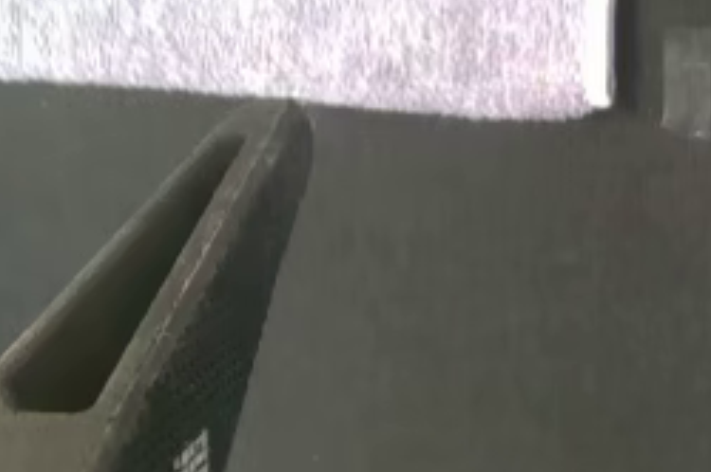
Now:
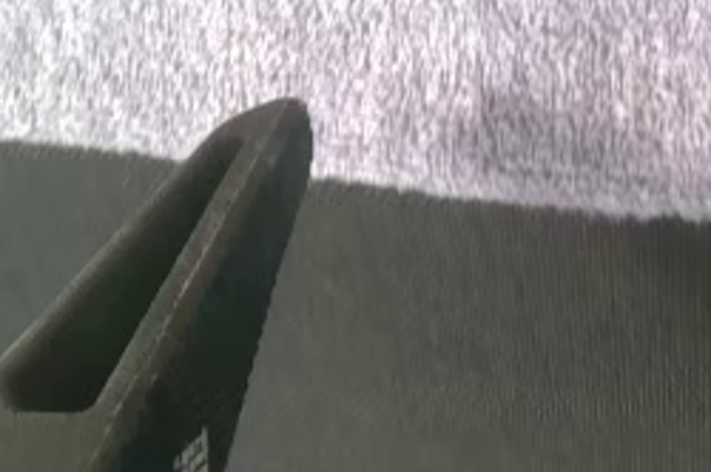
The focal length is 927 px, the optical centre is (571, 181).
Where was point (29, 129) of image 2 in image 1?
[105, 72]
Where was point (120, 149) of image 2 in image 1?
[167, 86]
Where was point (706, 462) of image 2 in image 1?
[524, 291]
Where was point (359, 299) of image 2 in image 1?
[311, 190]
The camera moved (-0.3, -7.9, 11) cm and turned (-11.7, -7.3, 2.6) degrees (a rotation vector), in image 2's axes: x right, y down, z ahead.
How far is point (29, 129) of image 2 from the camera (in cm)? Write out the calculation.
Same point in image 1: (105, 72)
Lens distortion: small
With the camera's turn undone = (105, 72) rotated by (11.7, 7.3, -2.6) degrees = (220, -97)
Shift in y = -97 - 129 = -226 px
Pixels from centre = -97 - 181 = -278 px
Depth = (focal length × move down - pixels from centre × move ahead) / shift = (927 × (-7.9) - (-278) × 11) / (-226) = (-7323.3 - (-3058)) / (-226) = -4265.3 / (-226) = 18.9 cm
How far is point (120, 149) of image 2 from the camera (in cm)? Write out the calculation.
Same point in image 1: (167, 86)
Lens distortion: small
With the camera's turn undone = (167, 86) rotated by (11.7, 7.3, -2.6) degrees = (280, -87)
Shift in y = -87 - 149 = -236 px
Pixels from centre = -87 - 181 = -268 px
Depth = (focal length × move down - pixels from centre × move ahead) / shift = (927 × (-7.9) - (-268) × 11) / (-236) = (-7323.3 - (-2948)) / (-236) = -4375.3 / (-236) = 18.5 cm
